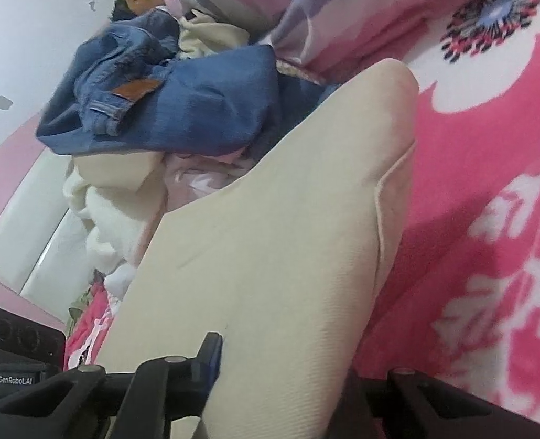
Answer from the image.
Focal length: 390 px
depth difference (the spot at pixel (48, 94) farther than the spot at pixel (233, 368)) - 127 cm
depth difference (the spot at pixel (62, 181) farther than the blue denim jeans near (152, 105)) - 79 cm
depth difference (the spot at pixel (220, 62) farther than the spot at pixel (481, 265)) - 31 cm
